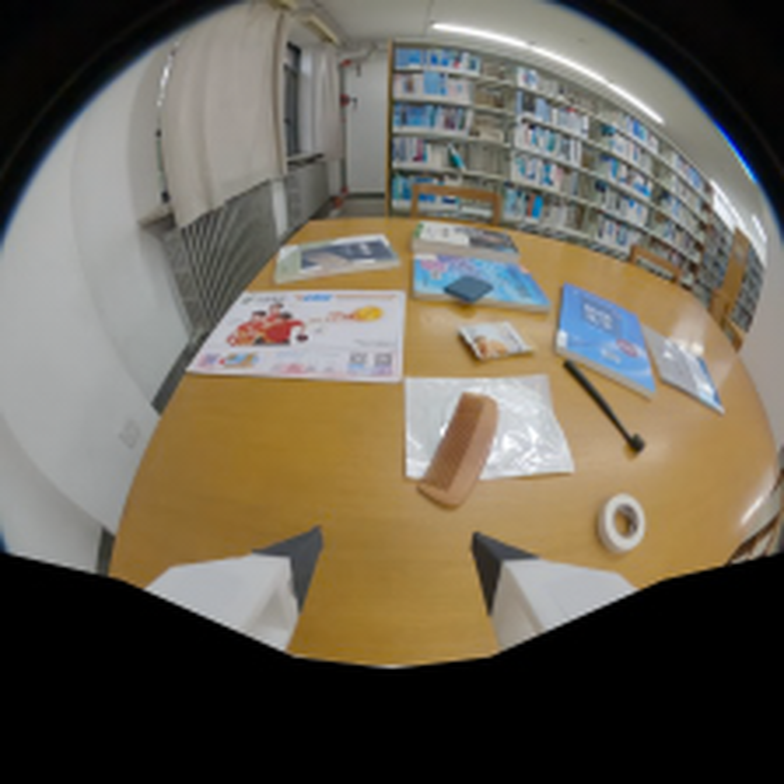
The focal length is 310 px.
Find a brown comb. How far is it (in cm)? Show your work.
Position in the image: (460, 453)
Edges: (443, 440), (484, 459)
Size in the image = √((484 - 443)² + (459 - 440)²) = 45 px
True size ≈ 4.6 cm
Distance from the camera = focal length × true size / size in the image = 310 × 4.6 / 45 = 31.7 cm
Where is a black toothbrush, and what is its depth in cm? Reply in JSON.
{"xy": [603, 407], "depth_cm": 33.8}
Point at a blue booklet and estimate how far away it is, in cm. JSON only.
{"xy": [603, 337], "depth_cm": 43.7}
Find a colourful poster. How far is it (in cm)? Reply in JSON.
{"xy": [299, 337], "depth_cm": 42.6}
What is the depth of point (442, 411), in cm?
33.5
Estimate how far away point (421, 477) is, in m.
0.280
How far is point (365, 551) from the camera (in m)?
0.233
